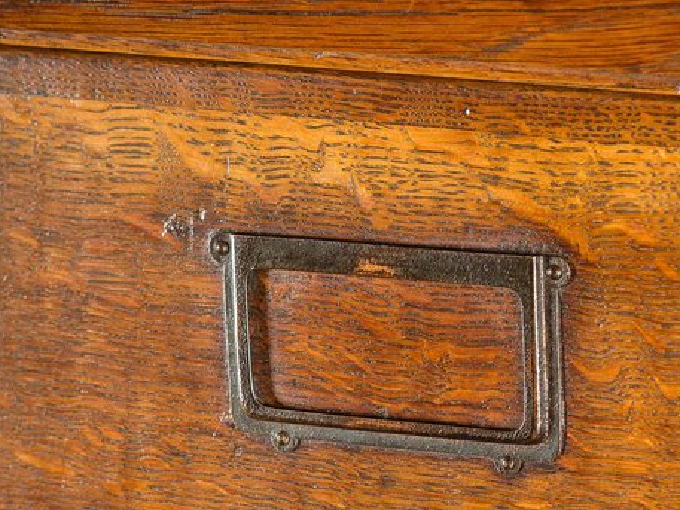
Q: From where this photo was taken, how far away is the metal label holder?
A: 34.1 in
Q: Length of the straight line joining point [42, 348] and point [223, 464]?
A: 2.4 in
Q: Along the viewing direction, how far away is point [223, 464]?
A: 35.7 in
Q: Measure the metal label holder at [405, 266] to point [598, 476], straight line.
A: 2.8 in
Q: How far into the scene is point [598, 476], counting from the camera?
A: 33.9 in
